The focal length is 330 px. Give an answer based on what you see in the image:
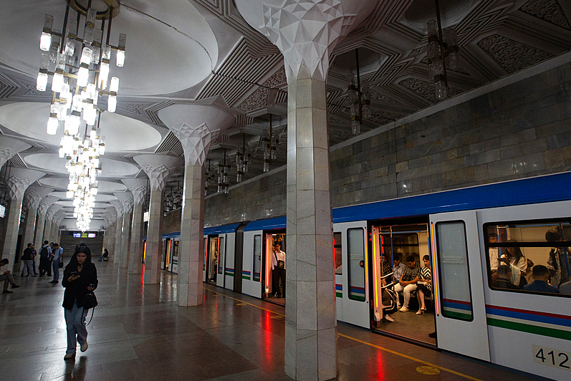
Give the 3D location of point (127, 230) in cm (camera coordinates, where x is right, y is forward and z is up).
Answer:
(-1240, 2644, -312)

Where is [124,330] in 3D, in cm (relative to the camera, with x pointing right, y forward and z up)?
(-340, 720, -294)

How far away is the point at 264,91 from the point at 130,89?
3726 millimetres

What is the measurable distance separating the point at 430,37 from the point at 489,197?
279cm

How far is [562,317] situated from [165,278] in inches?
700

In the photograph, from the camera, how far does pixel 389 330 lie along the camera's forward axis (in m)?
7.21

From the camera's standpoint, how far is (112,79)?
6.78 meters

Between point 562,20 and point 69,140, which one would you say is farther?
point 69,140

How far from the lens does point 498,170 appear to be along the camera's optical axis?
7.48 metres

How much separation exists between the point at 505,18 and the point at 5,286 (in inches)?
667

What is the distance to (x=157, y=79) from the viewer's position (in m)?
8.86

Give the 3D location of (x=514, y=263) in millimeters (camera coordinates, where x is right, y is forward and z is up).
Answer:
(3352, 4826, -1054)

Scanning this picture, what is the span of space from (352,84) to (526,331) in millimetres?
5367

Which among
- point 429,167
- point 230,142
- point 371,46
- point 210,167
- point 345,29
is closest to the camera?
point 345,29

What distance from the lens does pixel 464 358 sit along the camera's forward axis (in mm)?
5437

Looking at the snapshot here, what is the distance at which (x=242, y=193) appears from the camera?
19548 millimetres

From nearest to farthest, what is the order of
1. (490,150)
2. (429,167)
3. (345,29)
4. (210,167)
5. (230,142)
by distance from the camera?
(345,29) < (490,150) < (429,167) < (230,142) < (210,167)

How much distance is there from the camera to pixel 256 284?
38.4 feet

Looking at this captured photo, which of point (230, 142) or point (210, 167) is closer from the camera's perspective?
point (230, 142)

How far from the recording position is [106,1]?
5.97 m

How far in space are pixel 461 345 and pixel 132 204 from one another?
1040 inches

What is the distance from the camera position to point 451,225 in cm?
567

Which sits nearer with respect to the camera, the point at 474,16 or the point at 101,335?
the point at 474,16
